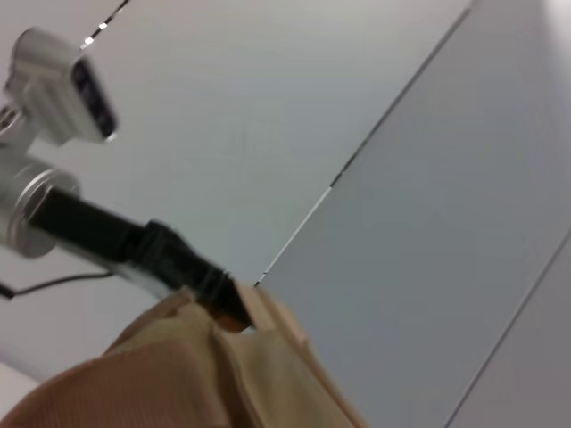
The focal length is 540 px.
A string stretched from point (1,309) to point (95,20) would measure 16 inches.
The distance from point (215,62) to point (246,21) is 3 inches.
The image puts point (246,21) at a depth of 31 inches.
Along the camera's viewing axis, point (215,62) is 31 inches out.
A straight line from point (99,46) to point (136,28) would be 2 inches long.
In this image, the depth of point (95,20) is roughly 28 inches.
